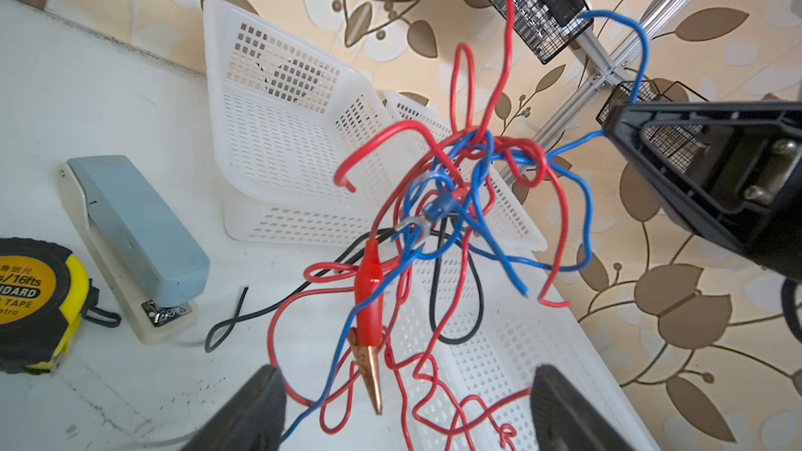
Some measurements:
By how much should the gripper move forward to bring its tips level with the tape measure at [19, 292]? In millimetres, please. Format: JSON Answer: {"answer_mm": 90}
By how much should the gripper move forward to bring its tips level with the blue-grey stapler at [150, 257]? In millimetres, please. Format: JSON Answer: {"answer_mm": 122}
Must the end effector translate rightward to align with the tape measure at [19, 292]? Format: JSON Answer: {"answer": false}
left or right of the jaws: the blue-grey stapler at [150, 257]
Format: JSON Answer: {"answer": "left"}
